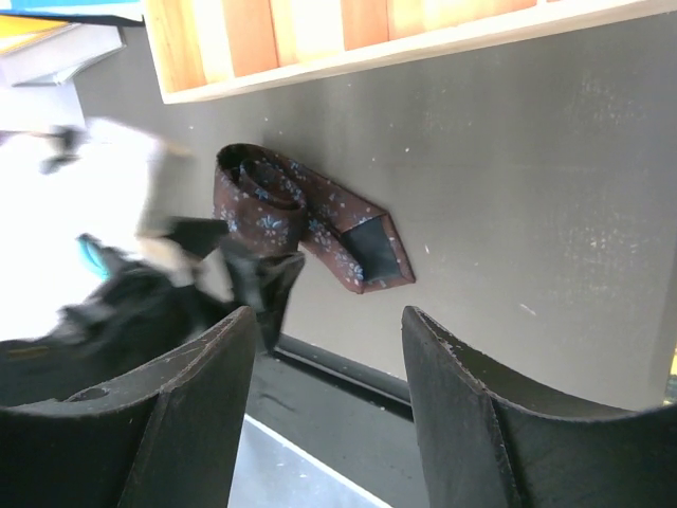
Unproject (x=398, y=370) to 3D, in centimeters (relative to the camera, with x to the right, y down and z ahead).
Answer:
(5.2, 9.8, 35.8)

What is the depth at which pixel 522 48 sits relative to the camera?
0.220m

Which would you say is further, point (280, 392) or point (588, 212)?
point (280, 392)

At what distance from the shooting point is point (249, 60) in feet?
1.031

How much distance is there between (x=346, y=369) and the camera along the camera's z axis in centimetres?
41.3

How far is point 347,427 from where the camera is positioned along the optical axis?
0.427 meters

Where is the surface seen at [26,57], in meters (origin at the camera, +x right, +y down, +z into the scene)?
(-0.431, -0.276, 0.567)

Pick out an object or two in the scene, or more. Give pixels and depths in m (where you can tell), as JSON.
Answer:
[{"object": "dark worktop", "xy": [528, 189], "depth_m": 0.241}, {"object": "brown tie", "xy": [286, 212]}, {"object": "wooden tray", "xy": [350, 47], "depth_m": 0.238}]

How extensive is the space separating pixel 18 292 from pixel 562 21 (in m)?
0.831

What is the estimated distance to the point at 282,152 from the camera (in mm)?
369

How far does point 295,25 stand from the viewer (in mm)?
311

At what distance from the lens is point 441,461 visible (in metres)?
0.096

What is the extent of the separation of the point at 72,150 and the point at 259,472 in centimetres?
56.3

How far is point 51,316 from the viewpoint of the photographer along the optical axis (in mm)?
729

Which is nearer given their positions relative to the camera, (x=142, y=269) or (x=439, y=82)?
(x=142, y=269)

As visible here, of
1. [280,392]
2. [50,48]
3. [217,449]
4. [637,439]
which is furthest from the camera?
[50,48]

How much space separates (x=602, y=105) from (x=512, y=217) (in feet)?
0.244
